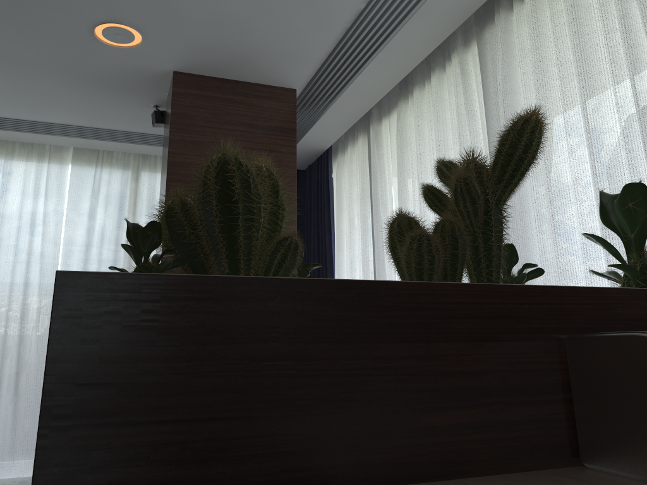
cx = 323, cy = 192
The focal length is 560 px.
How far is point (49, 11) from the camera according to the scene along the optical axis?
2815 mm

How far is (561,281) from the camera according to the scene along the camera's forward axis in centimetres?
223

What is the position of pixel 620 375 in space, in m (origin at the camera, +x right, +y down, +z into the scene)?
(0.31, 0.19, 0.59)

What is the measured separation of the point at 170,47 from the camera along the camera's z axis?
3.17 meters

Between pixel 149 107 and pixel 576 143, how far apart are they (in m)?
2.83

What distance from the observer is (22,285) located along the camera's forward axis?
433 cm

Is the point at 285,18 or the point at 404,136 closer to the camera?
the point at 285,18

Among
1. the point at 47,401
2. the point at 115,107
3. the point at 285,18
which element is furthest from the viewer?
the point at 115,107

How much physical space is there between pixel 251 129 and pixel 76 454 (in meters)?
3.11

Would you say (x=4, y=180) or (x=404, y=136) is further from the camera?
(x=4, y=180)

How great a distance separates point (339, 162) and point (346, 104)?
87cm

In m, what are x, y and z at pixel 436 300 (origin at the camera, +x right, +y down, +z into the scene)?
(0.13, 0.12, 0.63)

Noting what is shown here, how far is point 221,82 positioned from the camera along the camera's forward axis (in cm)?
352

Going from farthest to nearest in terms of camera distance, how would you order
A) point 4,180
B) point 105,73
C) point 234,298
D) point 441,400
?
point 4,180, point 105,73, point 441,400, point 234,298

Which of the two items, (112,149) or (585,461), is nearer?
(585,461)

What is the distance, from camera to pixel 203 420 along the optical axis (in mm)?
510

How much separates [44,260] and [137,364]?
4.44 meters

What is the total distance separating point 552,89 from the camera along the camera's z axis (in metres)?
2.43

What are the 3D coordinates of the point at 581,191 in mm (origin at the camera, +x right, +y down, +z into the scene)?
(1026, -4, 2219)

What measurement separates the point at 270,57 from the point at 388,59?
699mm

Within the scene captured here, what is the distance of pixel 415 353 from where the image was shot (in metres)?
0.60

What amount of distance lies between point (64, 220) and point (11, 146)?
0.73m

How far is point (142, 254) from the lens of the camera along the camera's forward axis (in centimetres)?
61
